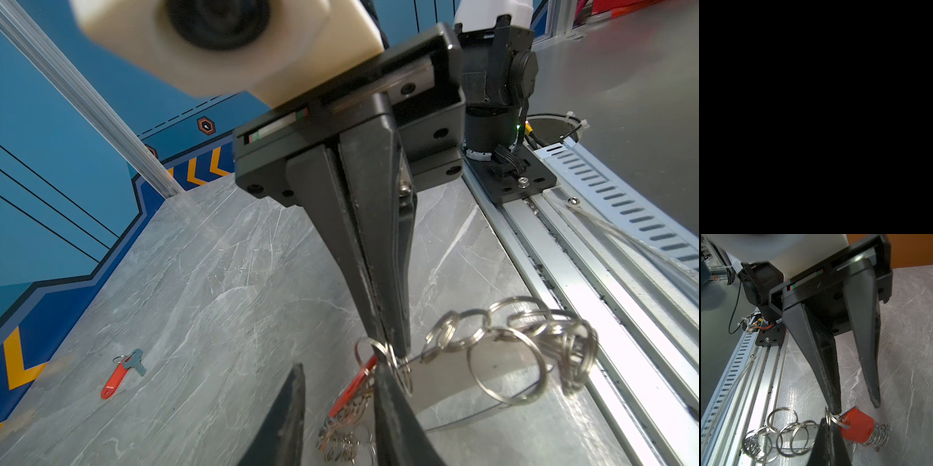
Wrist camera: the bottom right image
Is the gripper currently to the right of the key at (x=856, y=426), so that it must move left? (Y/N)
N
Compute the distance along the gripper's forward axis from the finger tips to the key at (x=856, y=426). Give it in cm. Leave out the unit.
0.6
